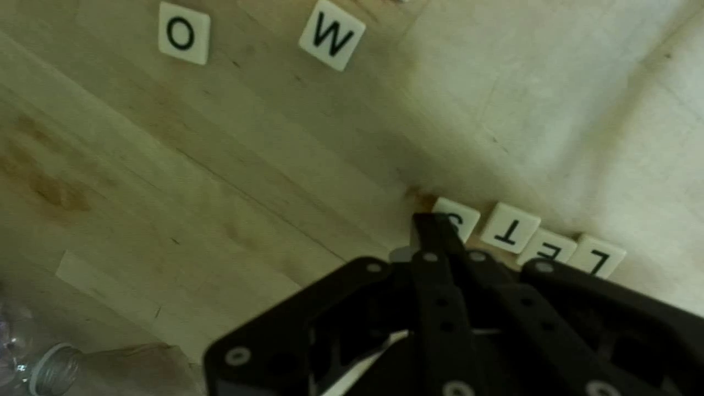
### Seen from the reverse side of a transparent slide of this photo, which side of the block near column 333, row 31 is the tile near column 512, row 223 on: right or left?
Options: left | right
left

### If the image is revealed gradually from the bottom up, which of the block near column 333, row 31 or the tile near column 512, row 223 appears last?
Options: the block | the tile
the block

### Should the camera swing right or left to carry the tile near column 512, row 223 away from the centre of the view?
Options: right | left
left

